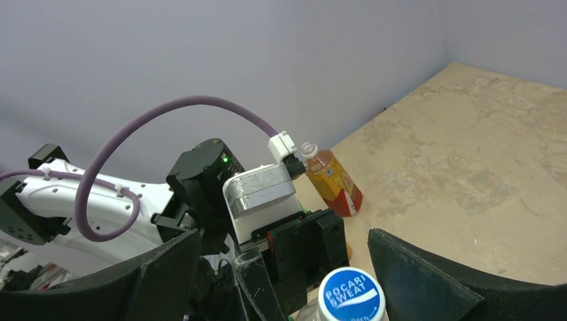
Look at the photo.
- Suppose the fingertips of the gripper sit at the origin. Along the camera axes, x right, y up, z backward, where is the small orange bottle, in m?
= (0.099, -0.018, -0.407)
